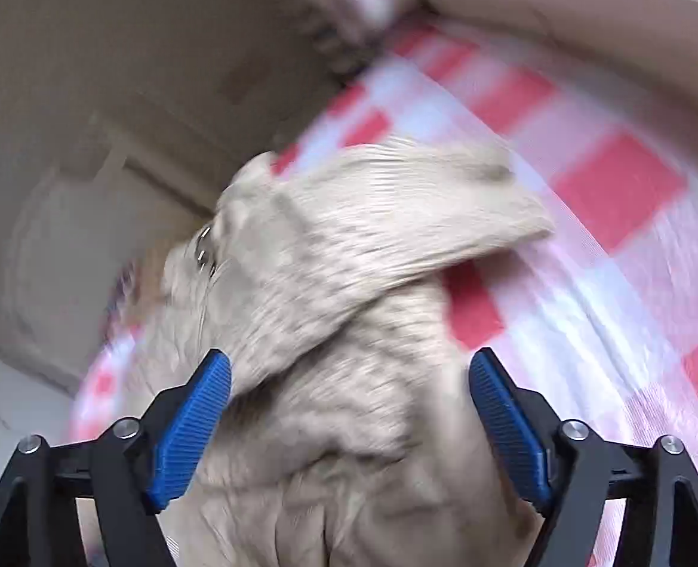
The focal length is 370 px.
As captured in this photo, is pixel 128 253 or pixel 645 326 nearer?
pixel 645 326

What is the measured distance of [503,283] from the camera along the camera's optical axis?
15.5 cm

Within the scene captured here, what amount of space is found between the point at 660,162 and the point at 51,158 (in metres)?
1.478

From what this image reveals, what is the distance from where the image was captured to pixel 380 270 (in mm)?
155

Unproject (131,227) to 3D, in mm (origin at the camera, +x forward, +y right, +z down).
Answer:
(1153, -786, -192)

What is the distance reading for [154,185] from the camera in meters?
1.078

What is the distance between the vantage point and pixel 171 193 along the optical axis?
110.6 centimetres

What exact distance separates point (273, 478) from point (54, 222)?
1.452 m

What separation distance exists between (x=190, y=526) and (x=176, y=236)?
1.183m

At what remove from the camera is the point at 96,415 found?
21.63 inches

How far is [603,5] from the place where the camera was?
9.9cm

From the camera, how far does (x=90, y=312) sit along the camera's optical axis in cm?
138.8

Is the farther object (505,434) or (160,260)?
(160,260)

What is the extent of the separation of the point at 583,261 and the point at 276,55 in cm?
104.1

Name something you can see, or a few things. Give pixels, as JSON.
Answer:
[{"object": "bunched jacket", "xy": [365, 464]}, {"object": "knit sleeve", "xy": [377, 225]}]

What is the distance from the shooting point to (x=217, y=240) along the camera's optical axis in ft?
1.228

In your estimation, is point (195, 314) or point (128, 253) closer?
point (195, 314)

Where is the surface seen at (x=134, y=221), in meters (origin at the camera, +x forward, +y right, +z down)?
(1.142, -0.764, -0.211)
